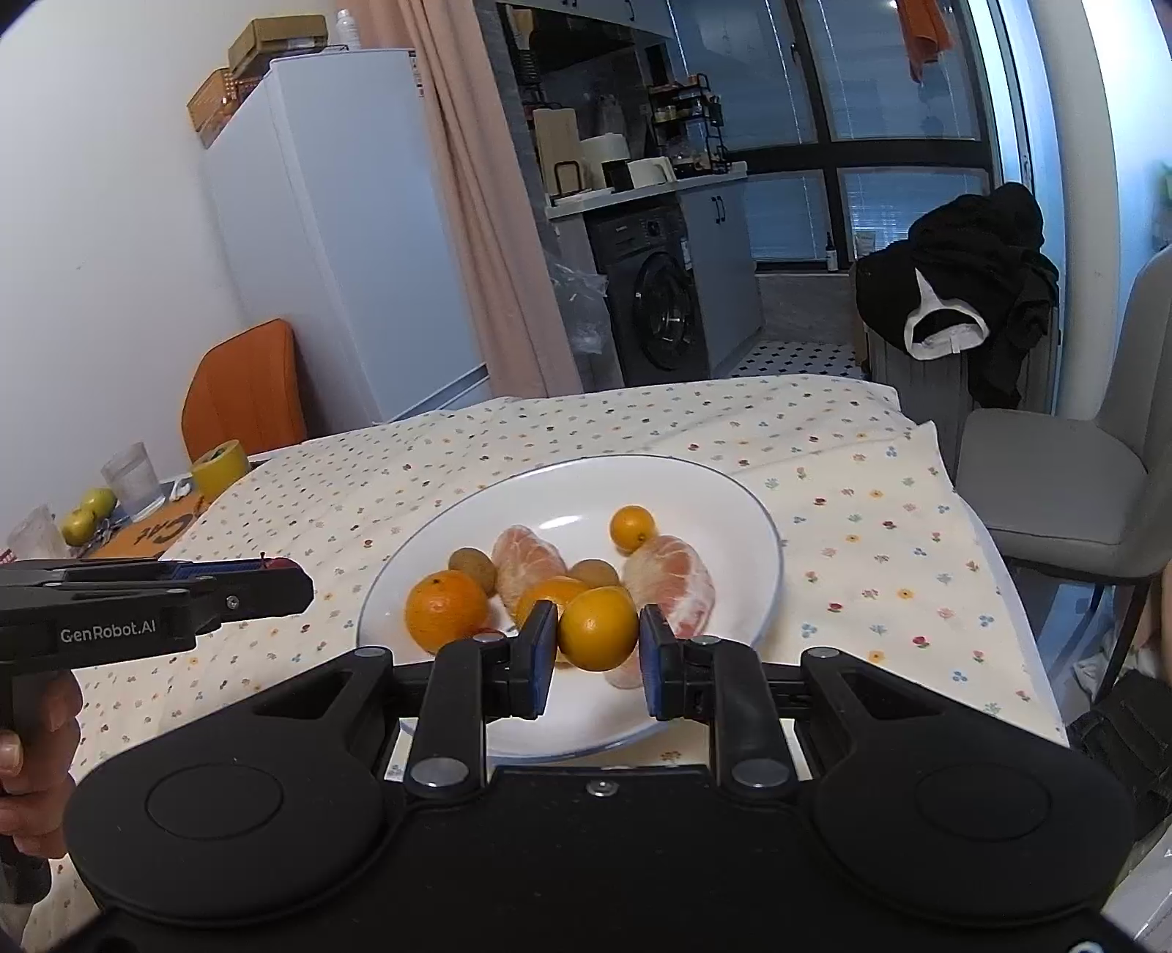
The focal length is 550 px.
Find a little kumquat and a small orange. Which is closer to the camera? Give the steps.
Little kumquat: pixel (633, 527), depth: about 29.2 cm
Small orange: pixel (598, 628), depth: about 12.9 cm
Compare the depths: 12.9 < 29.2
Closer to the camera: small orange
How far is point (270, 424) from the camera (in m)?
1.074
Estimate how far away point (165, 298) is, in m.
1.026
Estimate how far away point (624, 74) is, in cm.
222.2
